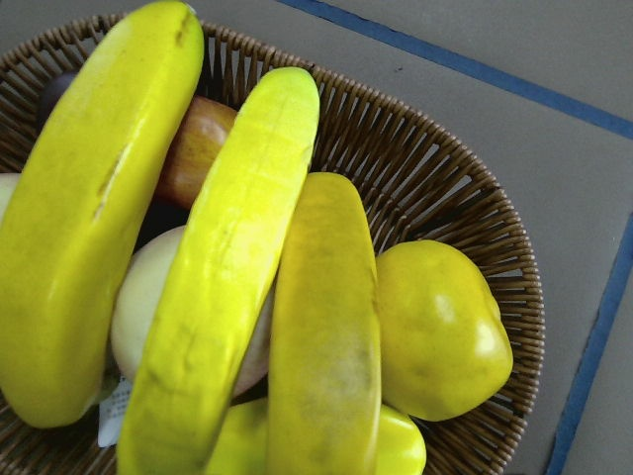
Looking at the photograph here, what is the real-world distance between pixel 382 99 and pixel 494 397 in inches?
5.95

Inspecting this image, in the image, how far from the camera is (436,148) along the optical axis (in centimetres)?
22.8

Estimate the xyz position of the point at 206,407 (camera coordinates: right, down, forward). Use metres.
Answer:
(-0.033, 0.050, 0.134)

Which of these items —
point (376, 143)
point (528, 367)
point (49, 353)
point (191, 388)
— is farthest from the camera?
point (376, 143)

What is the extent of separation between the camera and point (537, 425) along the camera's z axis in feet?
0.809

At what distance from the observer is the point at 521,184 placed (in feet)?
0.856

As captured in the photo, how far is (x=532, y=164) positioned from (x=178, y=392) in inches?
8.88

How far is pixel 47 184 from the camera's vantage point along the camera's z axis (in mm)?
155

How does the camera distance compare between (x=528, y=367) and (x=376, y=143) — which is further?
(x=376, y=143)

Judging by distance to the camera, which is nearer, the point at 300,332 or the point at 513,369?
the point at 300,332

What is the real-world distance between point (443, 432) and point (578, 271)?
4.65 inches

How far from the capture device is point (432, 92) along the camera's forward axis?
0.876 feet

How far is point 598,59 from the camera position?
269 millimetres

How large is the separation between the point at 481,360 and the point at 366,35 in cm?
19.6

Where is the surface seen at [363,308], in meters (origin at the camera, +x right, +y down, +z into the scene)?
(0.015, 0.024, 0.152)

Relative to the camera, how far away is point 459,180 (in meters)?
0.223

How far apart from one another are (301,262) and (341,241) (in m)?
0.016

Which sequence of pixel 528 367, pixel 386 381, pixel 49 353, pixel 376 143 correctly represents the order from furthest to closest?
pixel 376 143 → pixel 528 367 → pixel 386 381 → pixel 49 353

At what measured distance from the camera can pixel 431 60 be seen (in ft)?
0.883

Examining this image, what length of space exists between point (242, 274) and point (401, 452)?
10.5 centimetres

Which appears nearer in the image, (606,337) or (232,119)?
(232,119)

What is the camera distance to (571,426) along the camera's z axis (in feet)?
0.808

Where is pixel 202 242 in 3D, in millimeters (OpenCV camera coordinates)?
(-37, 2, 145)
